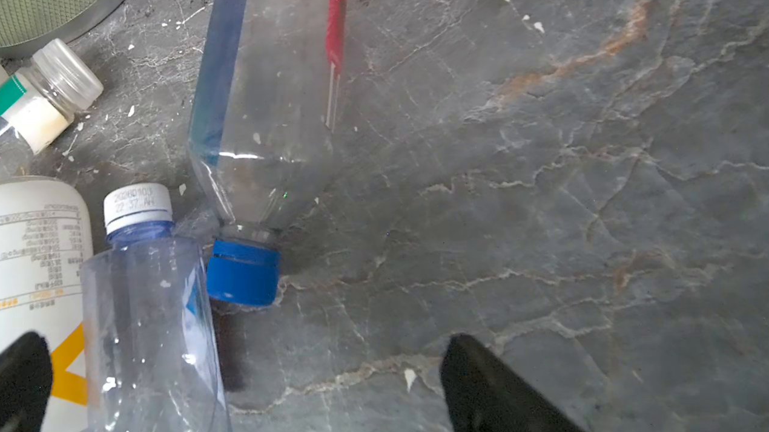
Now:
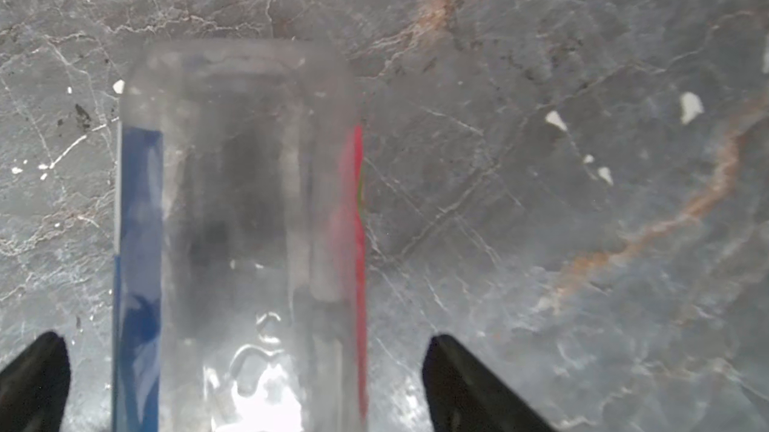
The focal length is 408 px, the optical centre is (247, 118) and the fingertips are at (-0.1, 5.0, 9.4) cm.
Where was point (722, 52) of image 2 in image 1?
out of view
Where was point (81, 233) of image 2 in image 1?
[193, 56]
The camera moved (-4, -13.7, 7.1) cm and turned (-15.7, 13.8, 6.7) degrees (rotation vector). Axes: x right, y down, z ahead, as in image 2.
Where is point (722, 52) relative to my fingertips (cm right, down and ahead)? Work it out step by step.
Match in image 1: out of view, so can't triangulate
Depth by eye ≈ 14.7 cm
Right of the camera ≈ 17.2 cm
Down from the camera ≈ -2.2 cm
From the fingertips = (right, down, depth) − fingertips = (17.2, -2.2, 14.7) − (-0.1, 5.0, 9.4) = (17.3, -7.2, 5.3) cm
Would the fingertips close on that exact spot? no
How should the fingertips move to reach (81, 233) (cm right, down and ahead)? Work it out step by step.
Match in image 1: (193, 56)
Lens distortion: small
With the camera's turn undone = (193, 56) rotated by (15.7, -13.8, -6.7) degrees = (62, -61)
Disparity in y = -61 − 233 = -294 px
Pixels from centre = -61 − 118 = -179 px
Depth = (focal length × move down − pixels from centre × move ahead) ÷ disparity = (408 × (-13.7) − (-179) × 7.1) ÷ (-294) = (-5589.6 − (-1270.9)) ÷ (-294) = -4318.7 ÷ (-294) = 14.7 cm
Right of the camera ≈ -6.0 cm
Down from the camera ≈ 3.9 cm
From the fingertips = (right, down, depth) − fingertips = (-6.0, 3.9, 14.7) − (-0.1, 5.0, 9.4) = (-5.9, -1.1, 5.3) cm
Would the fingertips close on that exact spot? no
